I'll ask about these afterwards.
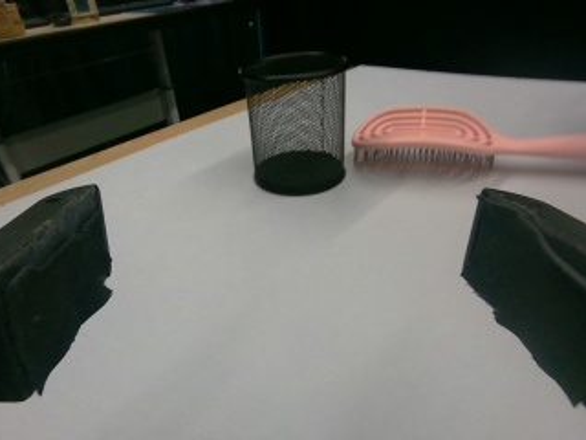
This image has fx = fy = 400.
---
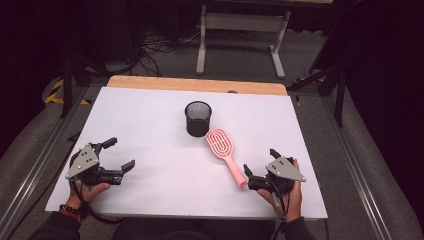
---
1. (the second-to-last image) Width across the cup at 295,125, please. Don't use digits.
eight centimetres
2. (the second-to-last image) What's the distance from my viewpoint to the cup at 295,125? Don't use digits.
thirty centimetres
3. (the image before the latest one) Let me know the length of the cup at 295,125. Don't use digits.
thirteen centimetres
